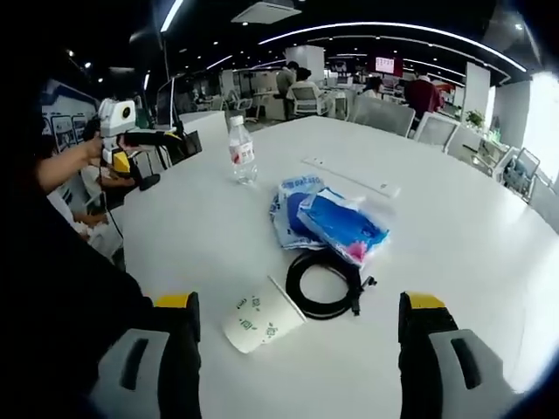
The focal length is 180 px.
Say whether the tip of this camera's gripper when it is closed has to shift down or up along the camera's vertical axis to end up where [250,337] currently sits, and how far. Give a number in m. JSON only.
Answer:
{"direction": "down", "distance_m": 0.078}

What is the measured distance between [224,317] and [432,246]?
0.391 meters

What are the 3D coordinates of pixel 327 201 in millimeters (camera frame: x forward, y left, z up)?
(295, -51, 17)

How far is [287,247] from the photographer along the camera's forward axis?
0.280m

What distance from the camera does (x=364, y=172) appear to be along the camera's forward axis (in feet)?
1.674

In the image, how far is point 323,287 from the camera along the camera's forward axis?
25.5 cm

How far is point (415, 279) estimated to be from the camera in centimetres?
24.5

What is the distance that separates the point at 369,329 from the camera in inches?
7.81

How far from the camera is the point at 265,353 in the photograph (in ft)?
0.600

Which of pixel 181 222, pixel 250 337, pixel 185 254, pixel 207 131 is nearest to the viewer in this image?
pixel 250 337

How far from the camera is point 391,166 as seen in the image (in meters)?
0.543

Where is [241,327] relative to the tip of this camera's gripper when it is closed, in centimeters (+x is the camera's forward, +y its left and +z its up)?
(3.3, 6.8, -6.7)

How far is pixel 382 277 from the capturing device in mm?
259

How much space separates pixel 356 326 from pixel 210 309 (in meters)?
0.212

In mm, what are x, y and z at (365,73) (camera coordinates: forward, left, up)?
(2789, -1425, 2812)

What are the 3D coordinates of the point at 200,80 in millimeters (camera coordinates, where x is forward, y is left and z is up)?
(3805, 2747, 3784)

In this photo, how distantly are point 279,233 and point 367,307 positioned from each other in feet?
0.630

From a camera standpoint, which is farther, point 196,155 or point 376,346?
point 196,155

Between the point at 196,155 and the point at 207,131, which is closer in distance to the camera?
the point at 196,155

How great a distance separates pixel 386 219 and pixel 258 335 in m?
0.323

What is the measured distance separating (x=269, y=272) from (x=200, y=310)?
12.9 cm

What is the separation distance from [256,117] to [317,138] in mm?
4293

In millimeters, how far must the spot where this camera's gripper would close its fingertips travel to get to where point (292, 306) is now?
65

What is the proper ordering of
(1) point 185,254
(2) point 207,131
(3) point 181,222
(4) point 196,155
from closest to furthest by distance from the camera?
(1) point 185,254 → (3) point 181,222 → (4) point 196,155 → (2) point 207,131

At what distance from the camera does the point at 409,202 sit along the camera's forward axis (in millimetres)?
397

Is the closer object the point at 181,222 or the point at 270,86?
the point at 181,222

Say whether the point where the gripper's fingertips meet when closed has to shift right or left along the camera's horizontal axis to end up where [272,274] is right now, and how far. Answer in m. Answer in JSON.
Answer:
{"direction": "left", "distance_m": 0.047}
